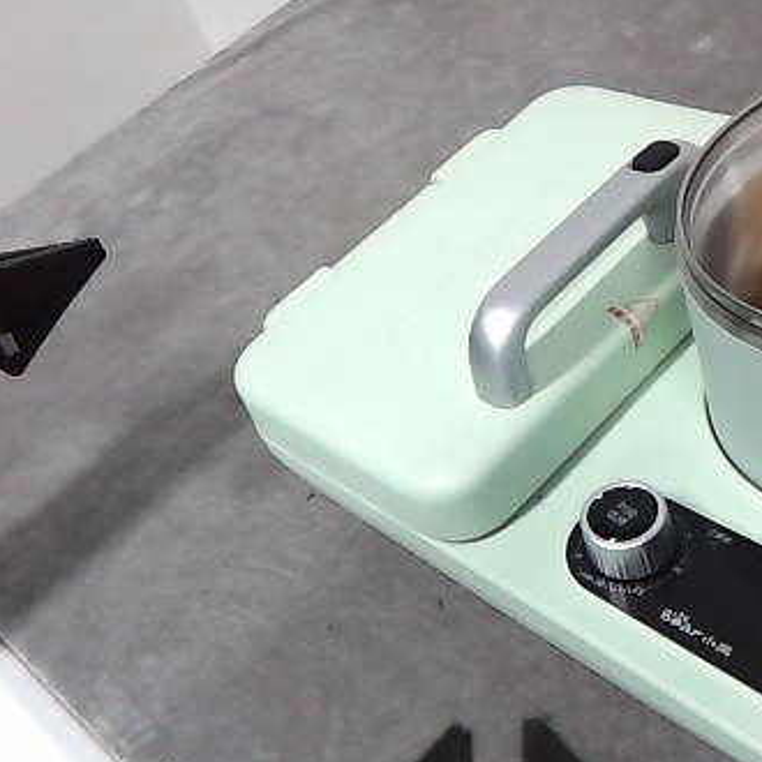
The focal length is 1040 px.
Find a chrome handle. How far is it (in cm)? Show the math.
Position in the image: (645, 188)
Opposite edges: (474, 382), (688, 147)
Size in pixels = √((688 − 474)² + (382 − 147)²) = 318 px
True size ≈ 13.2 cm
Depth = focal length × true size ÷ size in pixels = 1040 × 13.2 ÷ 318 = 43.2 cm
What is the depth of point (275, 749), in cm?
45.3
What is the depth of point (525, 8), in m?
0.819
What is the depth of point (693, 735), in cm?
40.3
